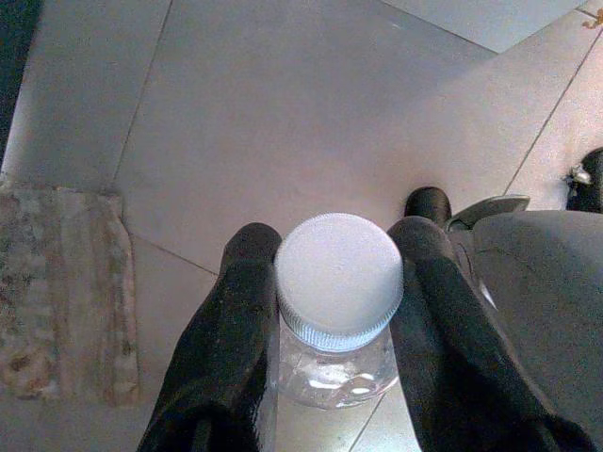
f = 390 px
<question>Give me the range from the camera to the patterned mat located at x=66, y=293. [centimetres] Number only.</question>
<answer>66.3</answer>
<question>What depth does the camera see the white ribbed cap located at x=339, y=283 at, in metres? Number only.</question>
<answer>0.080</answer>
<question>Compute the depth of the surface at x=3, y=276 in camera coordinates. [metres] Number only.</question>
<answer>0.647</answer>
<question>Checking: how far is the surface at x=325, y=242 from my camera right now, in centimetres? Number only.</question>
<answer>8.4</answer>
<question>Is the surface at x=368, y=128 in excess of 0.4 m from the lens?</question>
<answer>Yep</answer>
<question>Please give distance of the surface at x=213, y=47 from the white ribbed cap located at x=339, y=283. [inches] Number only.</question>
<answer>24.1</answer>
